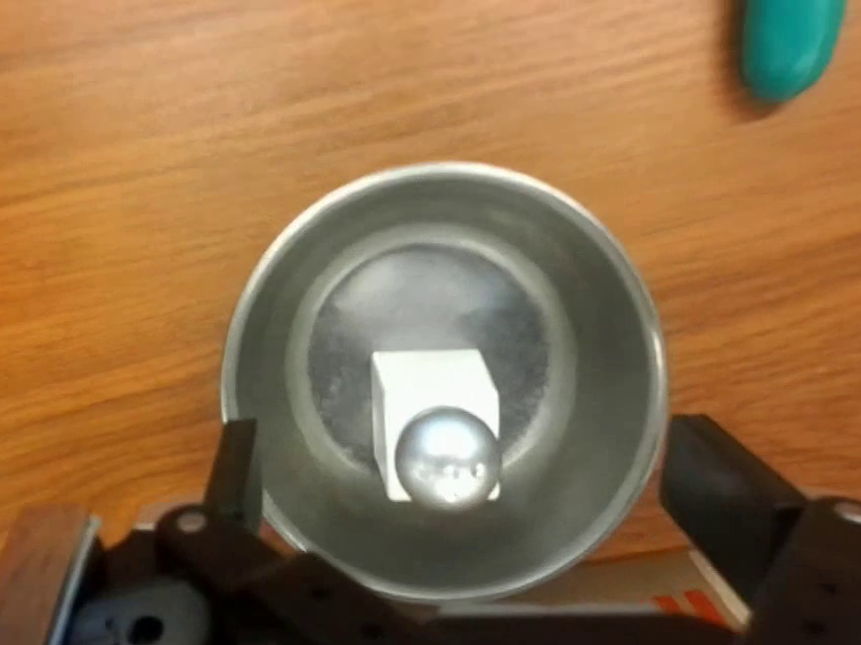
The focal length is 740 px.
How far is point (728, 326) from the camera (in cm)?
24.2
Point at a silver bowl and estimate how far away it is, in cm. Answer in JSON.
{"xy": [447, 256], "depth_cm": 24.1}
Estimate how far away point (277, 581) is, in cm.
9.2
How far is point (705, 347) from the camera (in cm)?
24.3
